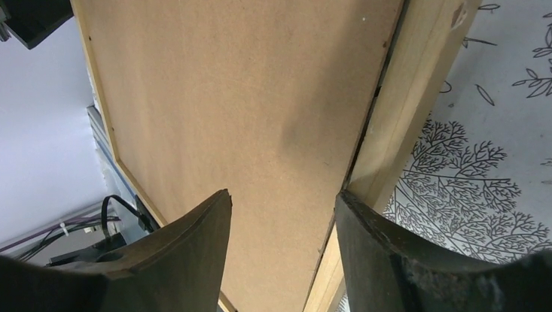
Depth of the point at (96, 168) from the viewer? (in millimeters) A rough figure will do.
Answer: 712
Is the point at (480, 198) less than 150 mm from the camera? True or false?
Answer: True
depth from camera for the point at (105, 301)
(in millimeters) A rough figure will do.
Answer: 50
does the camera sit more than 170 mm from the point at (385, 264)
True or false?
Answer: False
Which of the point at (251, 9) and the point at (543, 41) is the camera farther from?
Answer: point at (251, 9)
